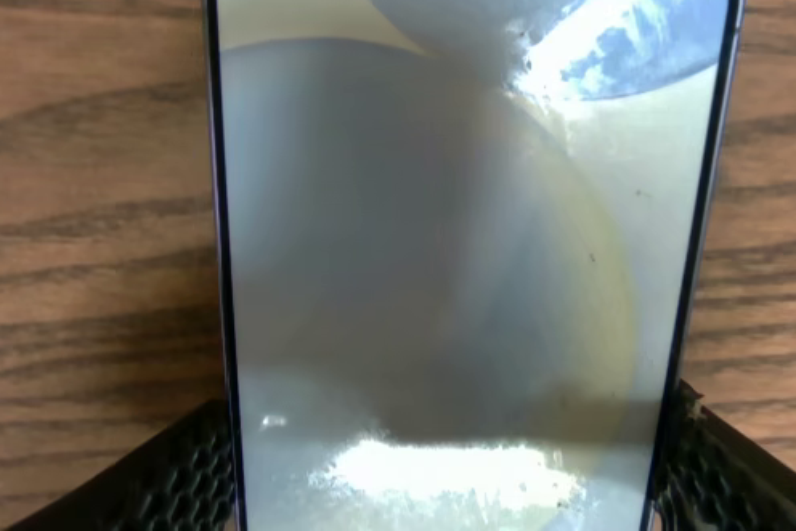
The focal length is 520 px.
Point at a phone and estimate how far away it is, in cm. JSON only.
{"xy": [467, 103], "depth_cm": 7.4}
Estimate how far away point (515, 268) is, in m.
0.080
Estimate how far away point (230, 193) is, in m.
0.077
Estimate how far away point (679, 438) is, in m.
0.084
